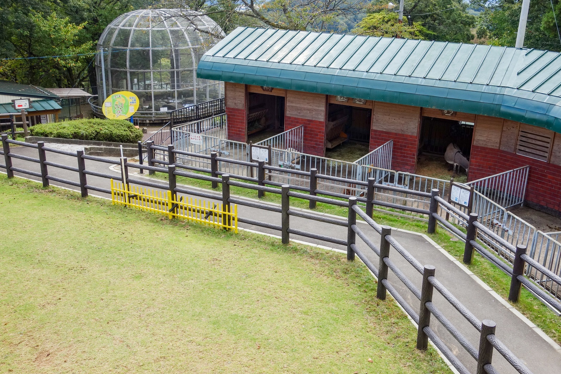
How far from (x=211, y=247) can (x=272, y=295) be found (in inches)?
88.9

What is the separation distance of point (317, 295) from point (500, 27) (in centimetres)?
3291

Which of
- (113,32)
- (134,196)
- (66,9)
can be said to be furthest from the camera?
(66,9)

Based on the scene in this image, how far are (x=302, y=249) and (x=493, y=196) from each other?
7277 mm

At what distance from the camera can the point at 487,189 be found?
47.2 feet

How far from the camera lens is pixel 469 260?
9516mm

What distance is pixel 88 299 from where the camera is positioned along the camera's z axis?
26.1ft

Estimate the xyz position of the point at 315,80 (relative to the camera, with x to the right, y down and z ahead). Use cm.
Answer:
(122, -365, 1668)

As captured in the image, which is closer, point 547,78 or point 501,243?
point 501,243

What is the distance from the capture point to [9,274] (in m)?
8.77

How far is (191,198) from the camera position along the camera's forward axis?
12079 millimetres

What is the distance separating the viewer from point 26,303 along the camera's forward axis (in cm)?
788

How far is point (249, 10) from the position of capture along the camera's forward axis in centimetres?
3230

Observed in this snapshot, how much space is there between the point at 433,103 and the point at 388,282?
8.77 meters

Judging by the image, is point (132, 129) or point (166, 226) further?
point (132, 129)

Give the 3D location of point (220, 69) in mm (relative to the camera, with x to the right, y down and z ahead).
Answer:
(-2221, -4375, 18166)

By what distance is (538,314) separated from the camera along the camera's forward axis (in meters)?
7.89

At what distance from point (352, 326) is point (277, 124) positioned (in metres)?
17.0

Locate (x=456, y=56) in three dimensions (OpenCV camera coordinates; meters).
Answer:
(5.89, -4.37, 16.01)

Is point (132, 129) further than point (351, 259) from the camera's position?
Yes

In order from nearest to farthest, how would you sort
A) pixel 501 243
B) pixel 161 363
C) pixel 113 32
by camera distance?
pixel 161 363 < pixel 501 243 < pixel 113 32

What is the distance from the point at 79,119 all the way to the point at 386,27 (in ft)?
65.5

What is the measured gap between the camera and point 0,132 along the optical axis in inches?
881
